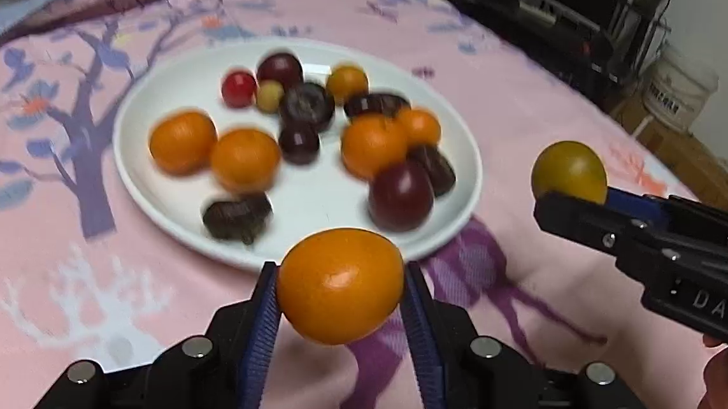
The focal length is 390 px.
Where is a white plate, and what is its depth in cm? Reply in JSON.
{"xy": [318, 196], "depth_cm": 24.9}
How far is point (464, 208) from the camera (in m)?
0.22
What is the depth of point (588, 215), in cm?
13.1
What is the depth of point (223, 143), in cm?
22.2
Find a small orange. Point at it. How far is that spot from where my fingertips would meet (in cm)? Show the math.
Where the fingertips would meet: pixel (339, 279), depth ≈ 13.1 cm
Small orange: pixel (339, 279), depth ≈ 10.0 cm
Forward = object depth - fingertip depth = 10.0 - 13.1 = -3.1 cm
Right of the fingertips ≈ 0.0 cm
Down from the fingertips ≈ -0.8 cm
Total distance = √(forward² + right² + down²) = √((-3.1)² + 0.0² + (-0.8)²) = 3.2 cm
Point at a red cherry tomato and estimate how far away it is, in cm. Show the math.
Location: (237, 86)
Edges: (233, 108), (244, 69)
Size in pixels = √((244 - 233)² + (108 - 69)²) = 41 px
Real size ≈ 3.1 cm
Depth = focal length × real size / size in pixels = 390 × 3.1 / 41 = 29.5 cm
